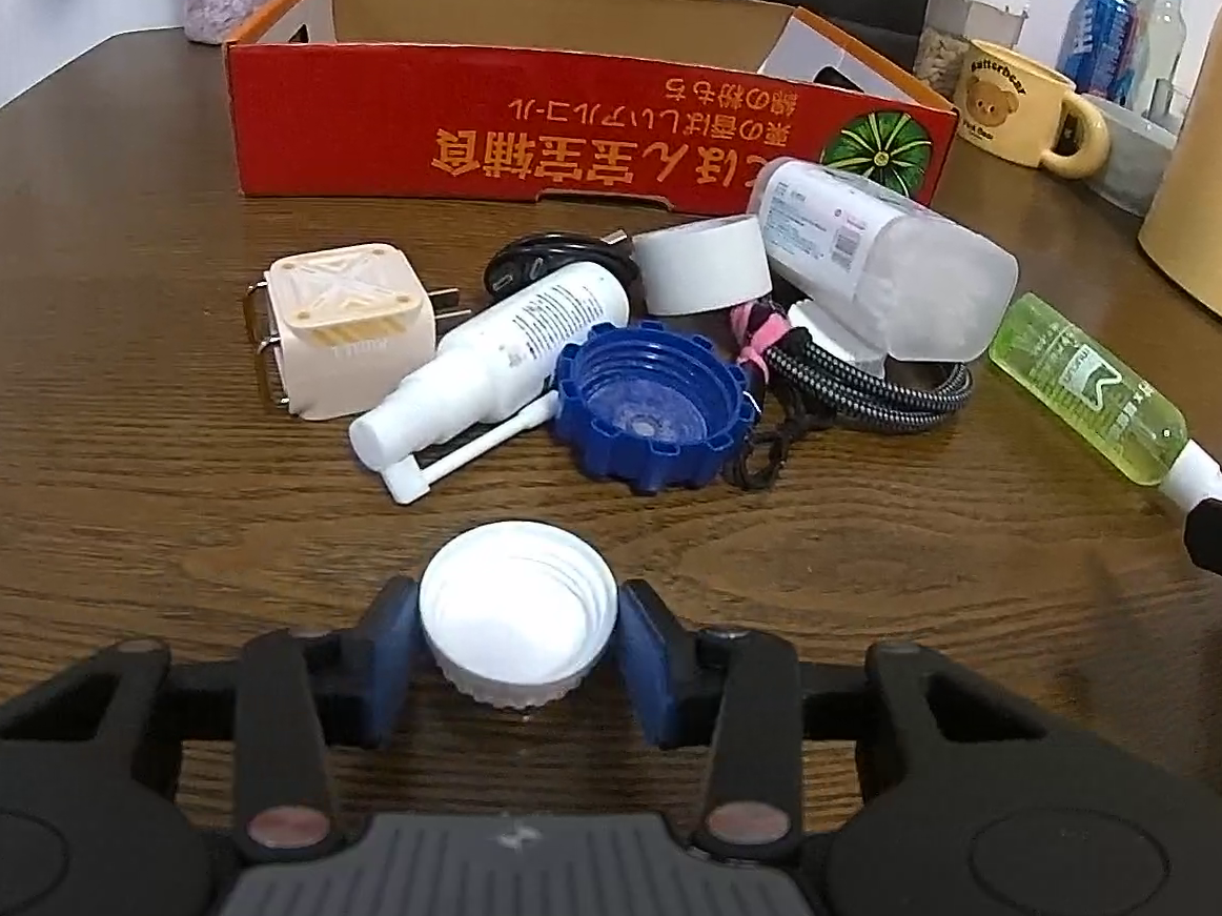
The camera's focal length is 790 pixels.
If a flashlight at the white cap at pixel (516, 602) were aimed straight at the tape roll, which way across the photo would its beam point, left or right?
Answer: Right
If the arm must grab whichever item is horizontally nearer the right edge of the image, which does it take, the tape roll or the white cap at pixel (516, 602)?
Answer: The tape roll
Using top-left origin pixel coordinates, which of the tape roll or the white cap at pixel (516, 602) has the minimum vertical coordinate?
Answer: The tape roll
